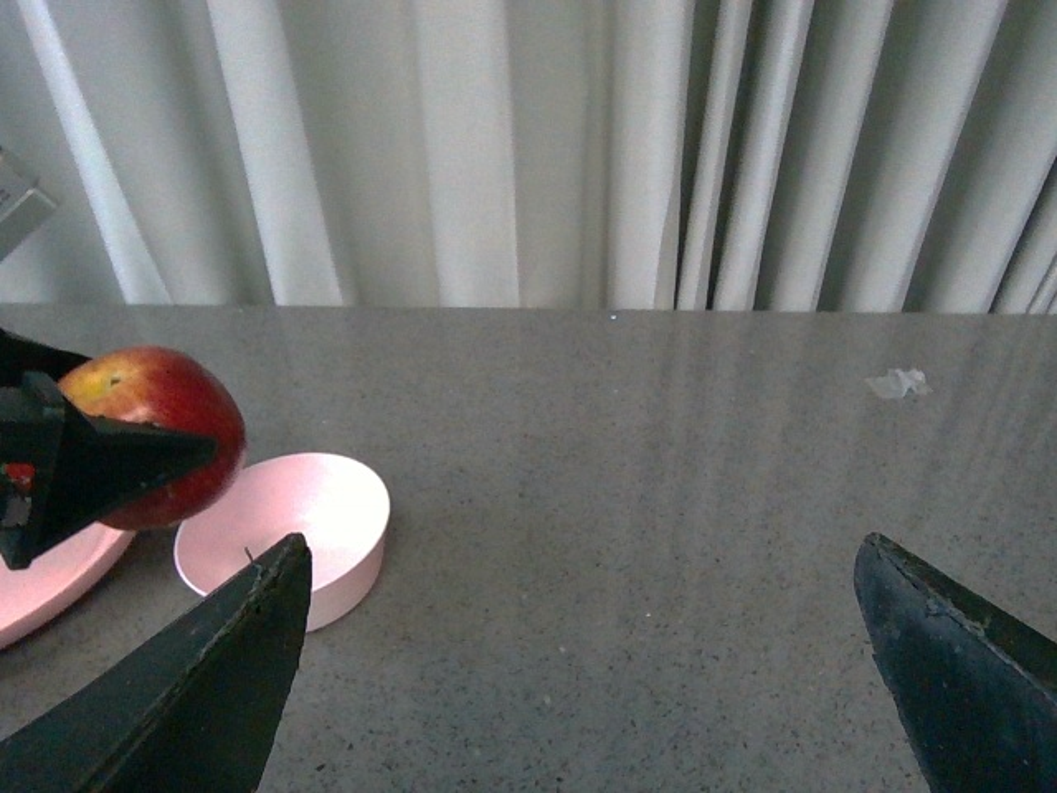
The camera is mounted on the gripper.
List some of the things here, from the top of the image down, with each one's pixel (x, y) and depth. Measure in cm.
1. white curtain: [618, 154]; 62.3 cm
2. pink bowl: [339, 504]; 41.9 cm
3. pink plate: [32, 597]; 37.6 cm

